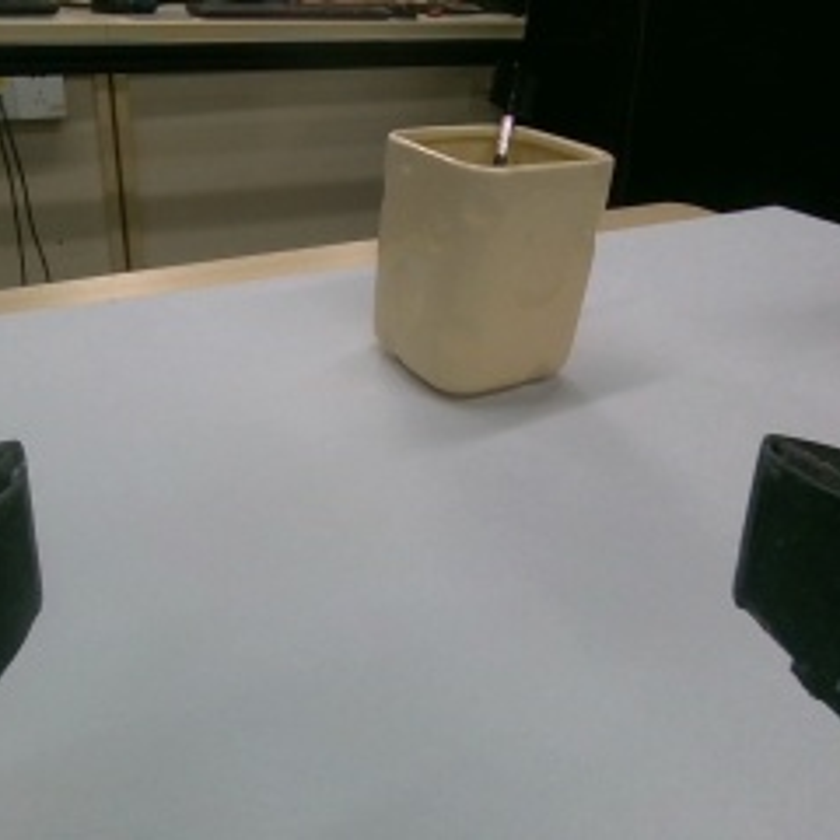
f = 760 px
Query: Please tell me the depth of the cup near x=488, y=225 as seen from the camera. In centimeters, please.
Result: That's 31.0 cm.
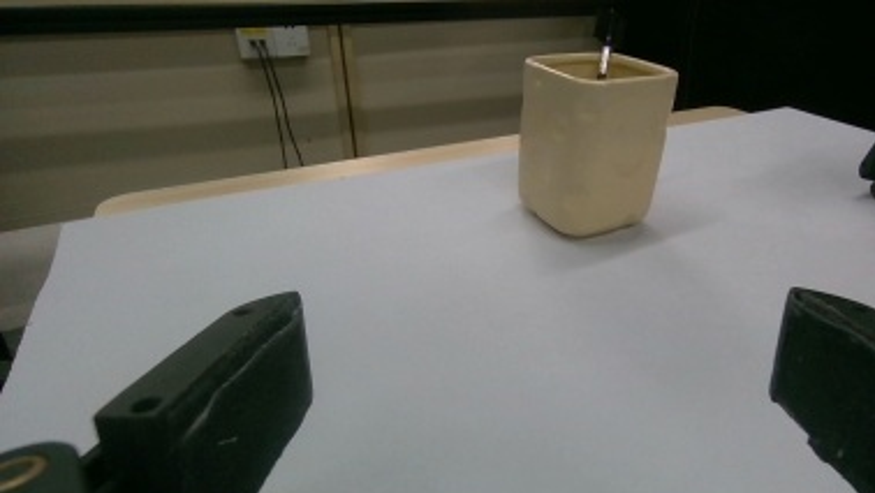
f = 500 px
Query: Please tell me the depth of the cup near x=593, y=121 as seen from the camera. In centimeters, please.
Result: That's 30.2 cm.
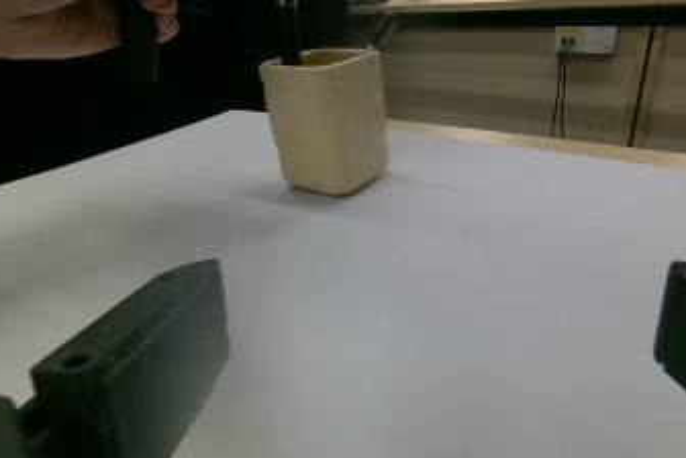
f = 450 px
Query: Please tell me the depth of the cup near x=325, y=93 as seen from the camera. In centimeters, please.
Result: That's 33.2 cm.
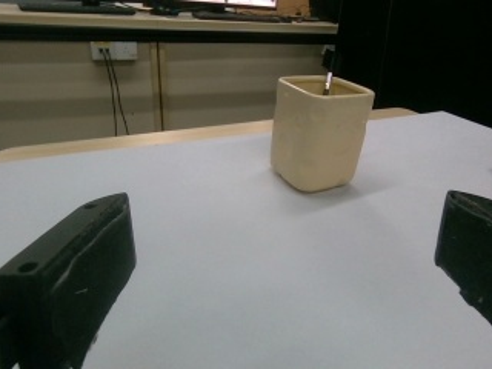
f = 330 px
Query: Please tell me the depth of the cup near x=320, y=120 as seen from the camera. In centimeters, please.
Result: That's 31.7 cm.
